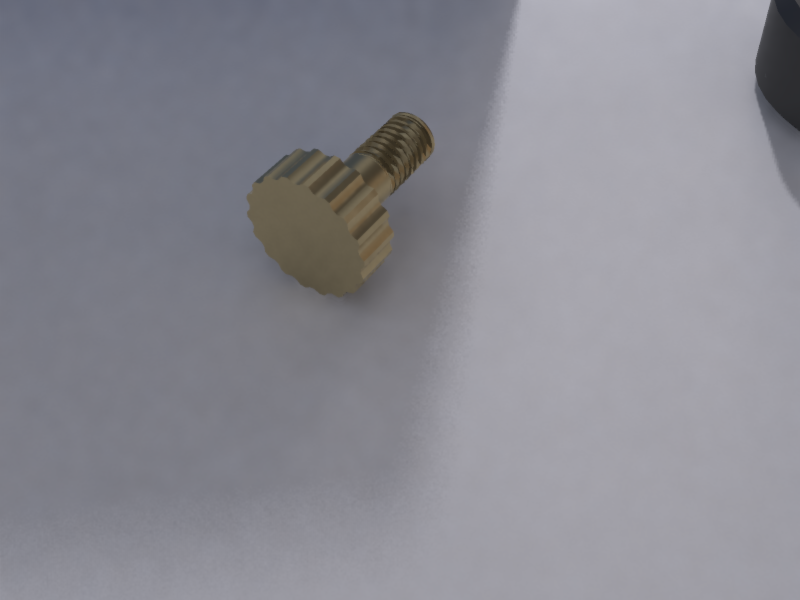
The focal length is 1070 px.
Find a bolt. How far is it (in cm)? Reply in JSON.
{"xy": [336, 206], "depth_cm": 26.3}
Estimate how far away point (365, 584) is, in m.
0.23
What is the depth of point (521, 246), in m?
0.30
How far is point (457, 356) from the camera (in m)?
0.27
